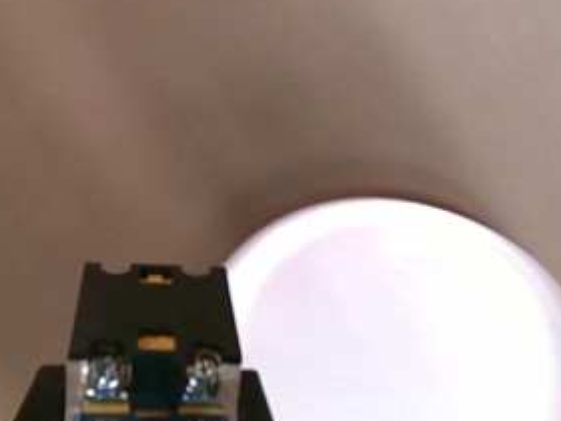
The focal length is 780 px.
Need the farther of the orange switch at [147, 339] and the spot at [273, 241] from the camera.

the spot at [273, 241]

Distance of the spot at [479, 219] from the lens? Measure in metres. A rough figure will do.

It's about 0.39 m away.

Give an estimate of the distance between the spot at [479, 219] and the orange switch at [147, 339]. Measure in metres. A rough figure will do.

0.28 m

